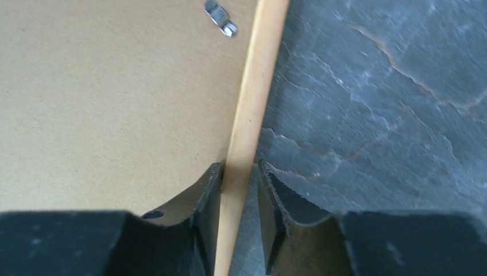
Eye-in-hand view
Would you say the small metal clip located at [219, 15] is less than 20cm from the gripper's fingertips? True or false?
True
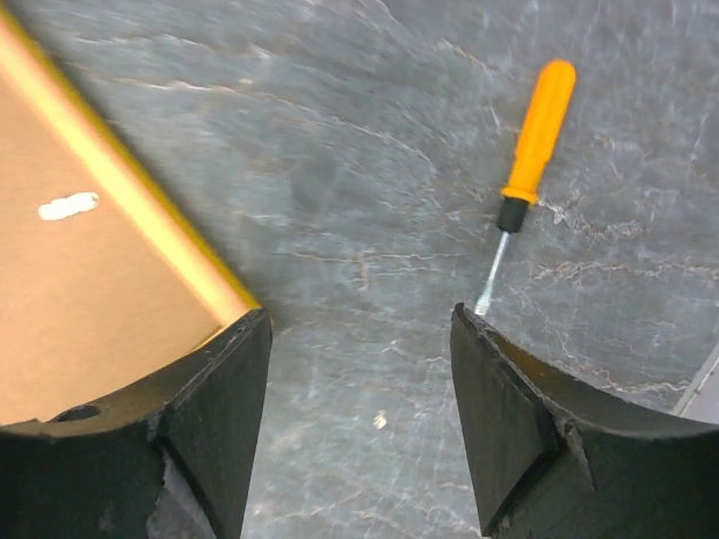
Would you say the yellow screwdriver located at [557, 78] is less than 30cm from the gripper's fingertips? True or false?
True
